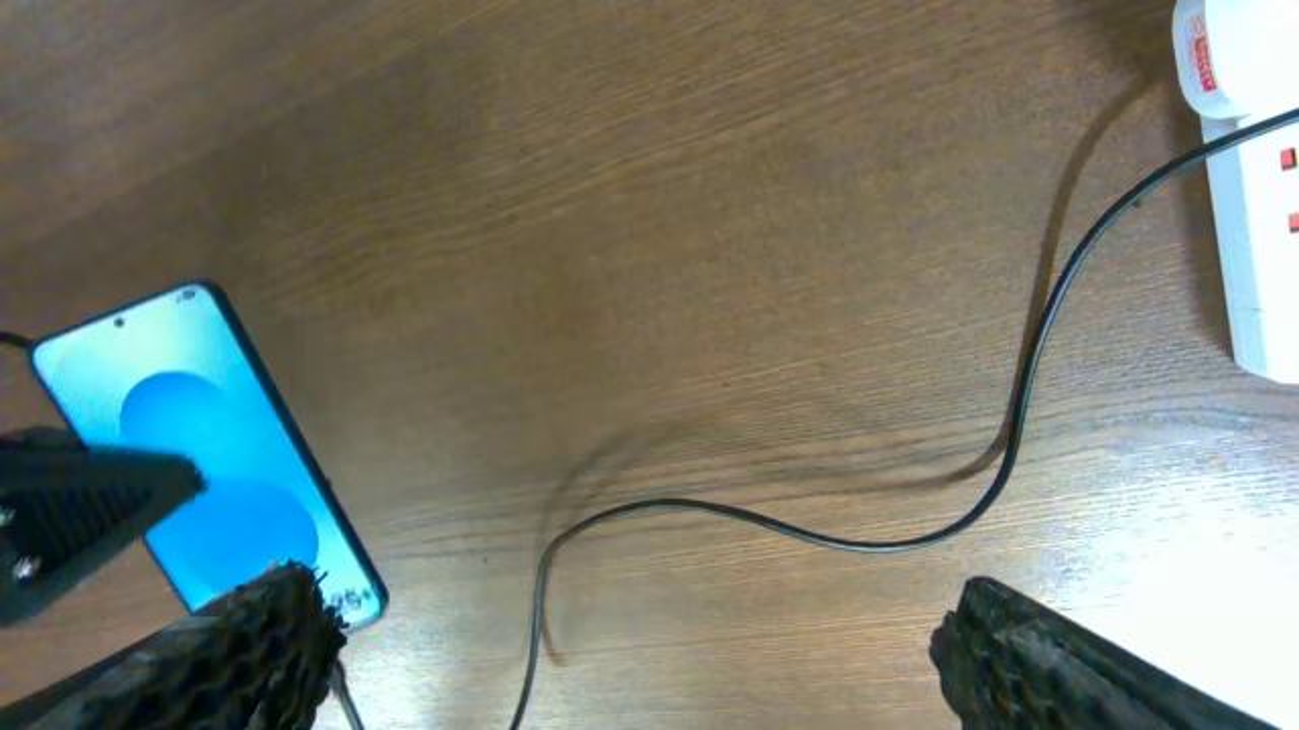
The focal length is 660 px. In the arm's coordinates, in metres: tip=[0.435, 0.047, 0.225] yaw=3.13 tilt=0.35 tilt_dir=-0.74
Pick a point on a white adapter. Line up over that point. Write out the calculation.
White adapter: pixel (1233, 33)
Spot straight below the gripper: (776, 343)
Offset right in the image: about 0.140 m
Offset up in the image: about 0.114 m
Image right, in the arm's axes = (cos(yaw), sin(yaw)) = (cos(3.13), sin(3.13)) = (-1.000, 0.012)
Image up, in the arm's axes = (-sin(yaw), cos(yaw)) = (-0.012, -1.000)
Move = offset right * image right + offset up * image up = 0.140 * (-1.000, 0.012) + 0.114 * (-0.012, -1.000) = (-0.141, -0.112) m
Goal = tip + move = (0.435, 0.047) + (-0.141, -0.112) = (0.294, -0.065) m
Length of the move = sqrt((-0.141)^2 + (-0.112)^2) = 0.180 m
Lined up before moving (within 0.02 m)? 0.180 >= 0.02, so no
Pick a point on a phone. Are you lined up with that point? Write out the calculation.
Phone: pixel (155, 378)
Spot straight below the gripper: (776, 343)
Offset right in the image: about -0.231 m
Offset up in the image: about -0.005 m
Image right, in the arm's axes = (cos(yaw), sin(yaw)) = (cos(3.13), sin(3.13)) = (-1.000, 0.012)
Image up, in the arm's axes = (-sin(yaw), cos(yaw)) = (-0.012, -1.000)
Move = offset right * image right + offset up * image up = -0.231 * (-1.000, 0.012) + (-0.005) * (-0.012, -1.000) = (0.231, 0.002) m
Goal = tip + move = (0.435, 0.047) + (0.231, 0.002) = (0.666, 0.049) m
Length of the move = sqrt(0.231^2 + 0.002^2) = 0.231 m
Lined up (within 0.02 m)? 0.231 >= 0.02, so no
